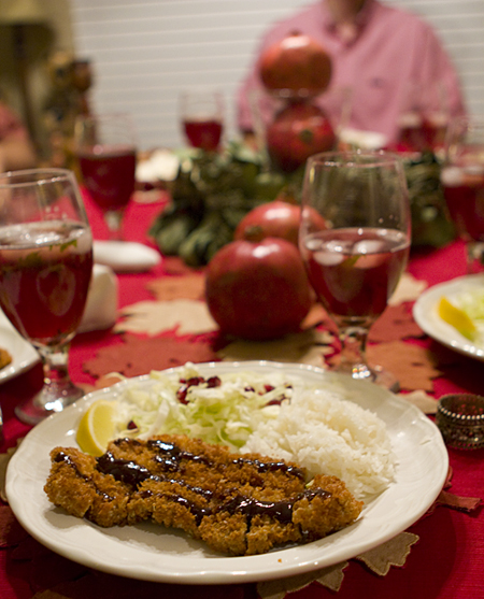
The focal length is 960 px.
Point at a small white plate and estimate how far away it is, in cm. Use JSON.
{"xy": [194, 555], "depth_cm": 55.3}
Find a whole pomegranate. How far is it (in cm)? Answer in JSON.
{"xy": [257, 289], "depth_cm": 84.3}
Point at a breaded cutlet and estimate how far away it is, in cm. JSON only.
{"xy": [201, 494], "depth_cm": 57.7}
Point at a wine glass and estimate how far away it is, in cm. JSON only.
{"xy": [355, 244], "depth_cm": 76.1}
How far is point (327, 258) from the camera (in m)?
0.752
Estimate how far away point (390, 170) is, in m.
0.747
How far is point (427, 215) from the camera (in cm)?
111.5
